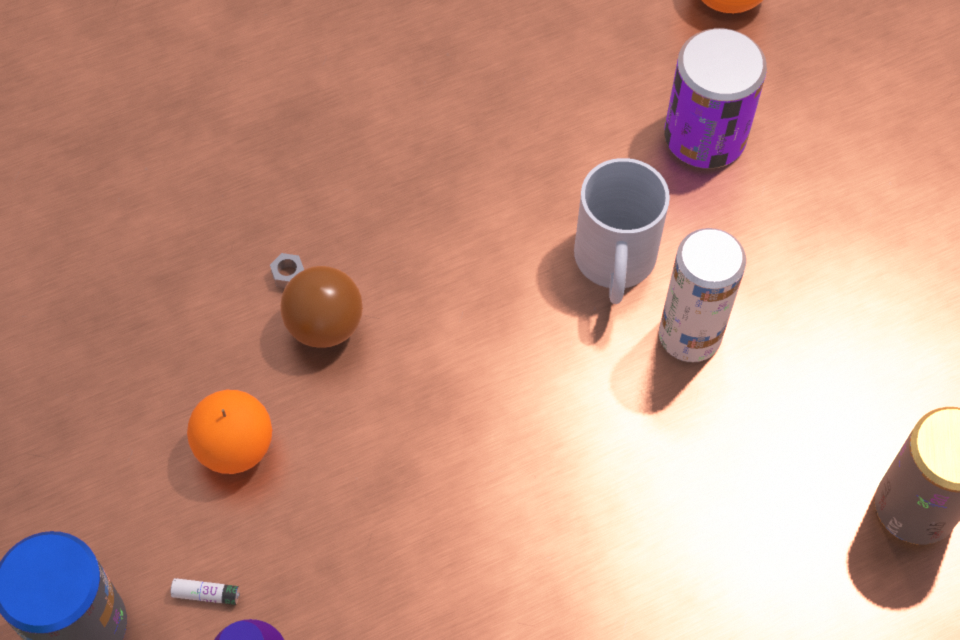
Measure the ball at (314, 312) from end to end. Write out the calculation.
True size ~ 6.5 cm
Endpoints: (292, 335), (350, 278)
Apparent size = sqrt((350 - 292)**2 + (335 - 278)**2) = 81 px
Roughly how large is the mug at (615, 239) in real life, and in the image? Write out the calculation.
True size ~ 11.1 cm
Endpoints: (605, 286), (633, 159)
Apparent size = sqrt((633 - 605)**2 + (286 - 159)**2) = 130 px
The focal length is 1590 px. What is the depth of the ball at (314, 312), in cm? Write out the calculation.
Depth = focal length * true size / apparent size = 1590 * 6.5 / 81 = 127.6 cm
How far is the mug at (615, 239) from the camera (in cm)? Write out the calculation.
Depth = focal length * true size / apparent size = 1590 * 11.1 / 130 = 135.8 cm
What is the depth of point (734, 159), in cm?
139.6
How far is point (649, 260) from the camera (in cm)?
132.0
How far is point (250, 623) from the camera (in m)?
1.077
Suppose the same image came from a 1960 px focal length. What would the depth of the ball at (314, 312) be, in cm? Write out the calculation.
Depth = focal length * true size / apparent size = 1960 * 6.5 / 81 = 157.3 cm
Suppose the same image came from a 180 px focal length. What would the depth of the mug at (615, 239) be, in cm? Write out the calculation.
Depth = focal length * true size / apparent size = 180 * 11.1 / 130 = 15.4 cm
